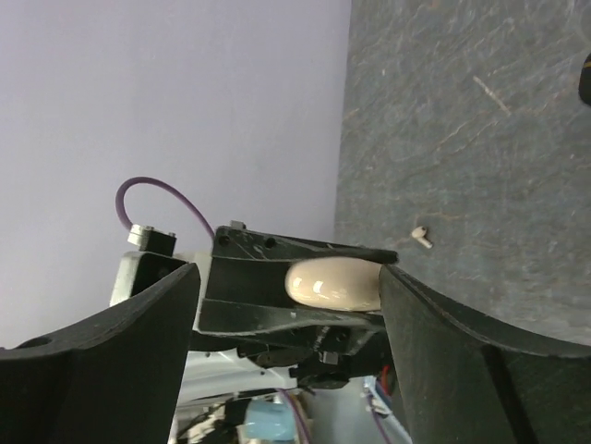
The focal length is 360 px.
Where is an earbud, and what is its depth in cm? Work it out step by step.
Pixel: (422, 237)
Edge pixels: (413, 228), (432, 242)
Apparent size = sqrt((432 - 413)^2 + (242 - 228)^2) = 24 px
Actual size: about 2.8 cm
Distance from the camera = focal length * actual size / apparent size = 360 * 2.8 / 24 = 42.0 cm
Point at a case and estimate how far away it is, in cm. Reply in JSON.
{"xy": [331, 284], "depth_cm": 16.1}
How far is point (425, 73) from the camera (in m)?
0.459
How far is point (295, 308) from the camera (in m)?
0.197
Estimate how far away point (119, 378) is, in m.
0.080
